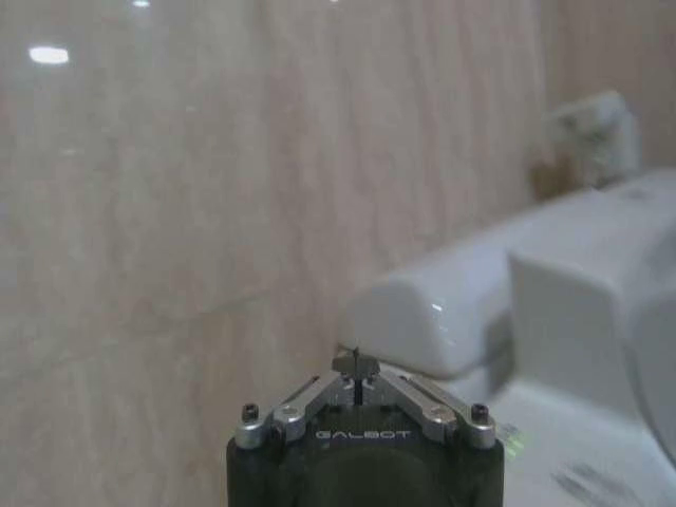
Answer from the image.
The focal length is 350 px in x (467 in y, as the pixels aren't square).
Between the tank at (445,311) and the spot at (147,211), the distance is 10.8 inches.
The image puts the tank at (445,311) at a depth of 11.2 inches.
The spot at (116,132) has a depth from the camera of 12.1 inches.
Depth comparison of the spot at (55,78) and the spot at (297,275): the farther is the spot at (297,275).
From the lens, the spot at (147,211) is about 12.4 inches away.
The camera sees the spot at (504,312) at a depth of 11.8 inches.
In camera coordinates, the spot at (43,176) has a depth of 11.0 inches.
